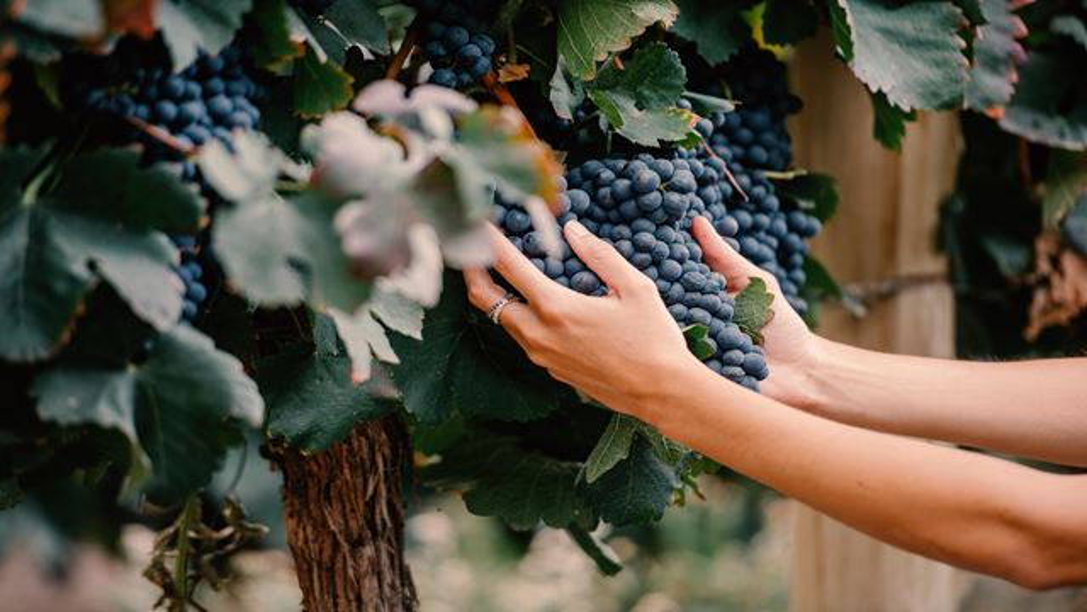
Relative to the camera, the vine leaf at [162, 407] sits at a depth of 112 centimetres.
